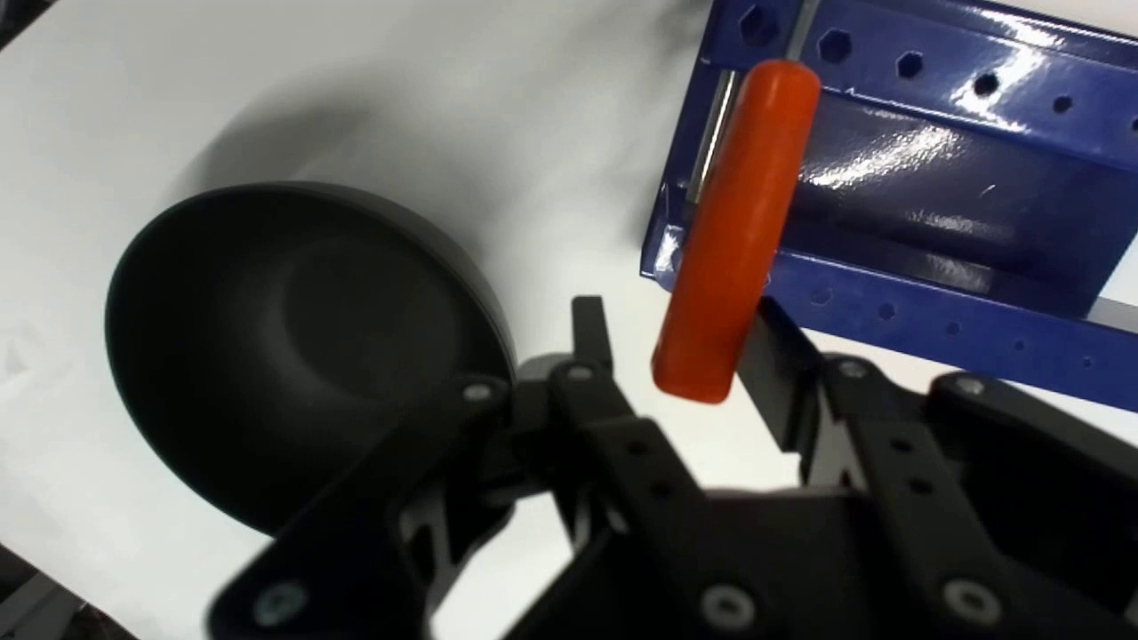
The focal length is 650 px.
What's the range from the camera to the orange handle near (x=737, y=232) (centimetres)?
About 16 cm from the camera.
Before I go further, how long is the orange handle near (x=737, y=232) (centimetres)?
I'd put the orange handle near (x=737, y=232) at 9 cm.
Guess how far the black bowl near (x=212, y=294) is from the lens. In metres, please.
0.33 m from the camera.
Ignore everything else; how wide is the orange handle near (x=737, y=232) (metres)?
I'd estimate 0.02 m.
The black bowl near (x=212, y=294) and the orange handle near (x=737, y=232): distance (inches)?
They're about 11 in apart.
